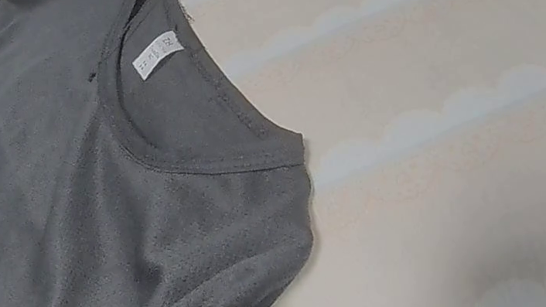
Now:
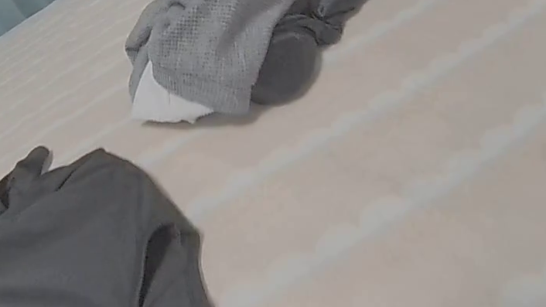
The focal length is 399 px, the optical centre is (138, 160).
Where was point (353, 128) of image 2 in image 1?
out of view
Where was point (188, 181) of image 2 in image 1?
out of view
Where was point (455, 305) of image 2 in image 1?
out of view
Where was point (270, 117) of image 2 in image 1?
out of view
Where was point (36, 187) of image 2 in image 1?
out of view
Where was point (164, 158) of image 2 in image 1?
out of view
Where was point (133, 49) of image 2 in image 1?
out of view
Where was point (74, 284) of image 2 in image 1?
[71, 4]
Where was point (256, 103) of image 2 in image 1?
out of view
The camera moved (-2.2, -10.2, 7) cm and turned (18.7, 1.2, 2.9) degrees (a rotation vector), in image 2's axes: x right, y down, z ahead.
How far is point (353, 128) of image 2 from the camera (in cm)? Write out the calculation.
Same point in image 1: out of view, so can't triangulate
Estimated depth ≈ 24.5 cm
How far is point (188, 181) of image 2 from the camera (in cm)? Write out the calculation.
Same point in image 1: out of view, so can't triangulate
Estimated depth ≈ 29.0 cm
